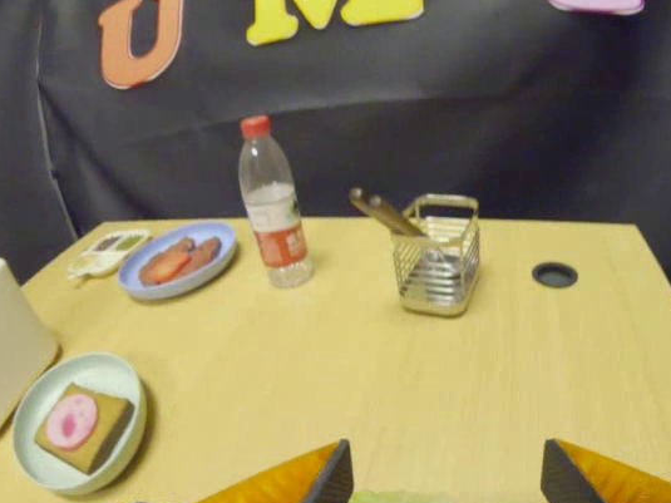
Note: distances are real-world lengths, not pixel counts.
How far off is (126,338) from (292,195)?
30.5cm

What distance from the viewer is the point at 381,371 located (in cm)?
34.9

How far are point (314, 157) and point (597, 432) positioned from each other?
688 mm

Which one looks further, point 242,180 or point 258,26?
point 258,26

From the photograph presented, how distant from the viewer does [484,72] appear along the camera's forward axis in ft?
1.877

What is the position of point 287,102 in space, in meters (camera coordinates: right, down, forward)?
(-0.108, -0.324, 0.727)

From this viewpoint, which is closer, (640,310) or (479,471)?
(479,471)

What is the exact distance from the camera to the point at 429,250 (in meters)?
0.412

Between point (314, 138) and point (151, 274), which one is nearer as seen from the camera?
point (151, 274)

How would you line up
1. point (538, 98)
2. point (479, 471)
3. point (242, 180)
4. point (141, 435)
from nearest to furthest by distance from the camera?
point (479, 471)
point (141, 435)
point (242, 180)
point (538, 98)

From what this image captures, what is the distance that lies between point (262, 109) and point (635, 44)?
69.2 cm

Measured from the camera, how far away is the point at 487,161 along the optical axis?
651 millimetres

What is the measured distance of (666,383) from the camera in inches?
9.19

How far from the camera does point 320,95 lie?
2.295ft

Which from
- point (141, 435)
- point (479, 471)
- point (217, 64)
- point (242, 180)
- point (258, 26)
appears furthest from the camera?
point (217, 64)

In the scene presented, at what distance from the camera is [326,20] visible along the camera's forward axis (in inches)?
24.55

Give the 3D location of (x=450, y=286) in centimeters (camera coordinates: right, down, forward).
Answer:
(11.6, 4.1, 39.6)

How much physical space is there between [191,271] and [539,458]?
513mm

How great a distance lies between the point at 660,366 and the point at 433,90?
22.93 inches

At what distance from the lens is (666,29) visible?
0.392 meters

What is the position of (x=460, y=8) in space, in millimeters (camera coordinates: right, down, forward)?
(168, -466, 528)

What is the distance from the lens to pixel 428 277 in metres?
0.410

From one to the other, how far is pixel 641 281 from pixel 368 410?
33.7cm
